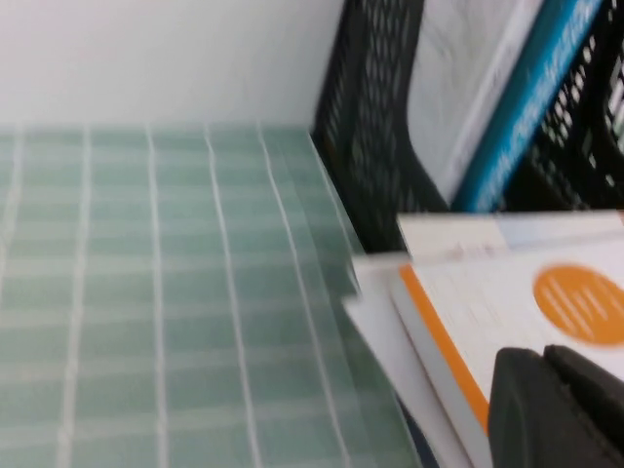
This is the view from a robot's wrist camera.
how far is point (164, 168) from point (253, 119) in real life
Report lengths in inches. 4.1
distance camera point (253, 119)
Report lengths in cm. 55.2
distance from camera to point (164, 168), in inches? 19.5
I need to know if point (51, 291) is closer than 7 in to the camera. no
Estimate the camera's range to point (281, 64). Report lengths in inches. 20.4
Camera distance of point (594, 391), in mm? 95
